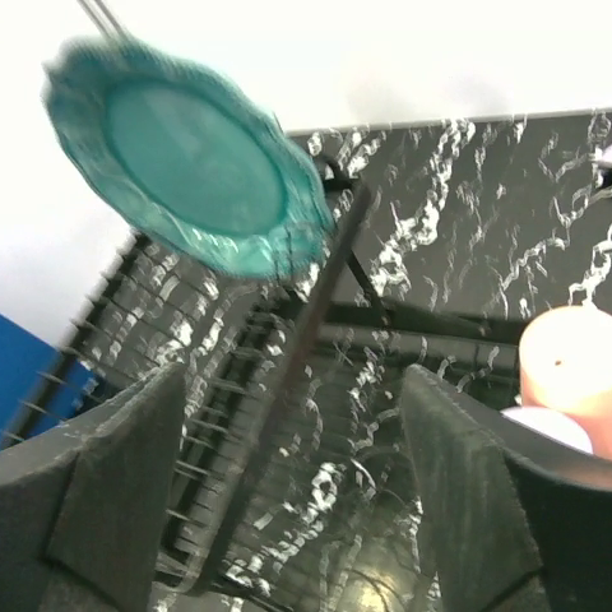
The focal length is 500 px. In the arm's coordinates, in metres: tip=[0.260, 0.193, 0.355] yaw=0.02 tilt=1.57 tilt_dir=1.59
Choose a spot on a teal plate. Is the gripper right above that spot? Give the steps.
Teal plate: pixel (163, 137)
Spot straight below the gripper: (495, 587)
Offset right in the image ≈ -0.096 m
Offset up in the image ≈ 0.216 m
Image right, in the arm's axes = (cos(yaw), sin(yaw)) = (cos(0.02), sin(0.02)) = (1.000, 0.020)
Image up, in the arm's axes = (-sin(yaw), cos(yaw)) = (-0.020, 1.000)
Move = offset right · image right + offset up · image up = -0.096 · (1.000, 0.020) + 0.216 · (-0.020, 1.000) = (-0.100, 0.214) m
New position = tip + move = (0.260, 0.193) + (-0.100, 0.214) = (0.160, 0.407) m
Distance to move = √((-0.100)² + 0.214²) = 0.236 m
Lined up (within 0.02 m)? 0.236 ≥ 0.02, so no
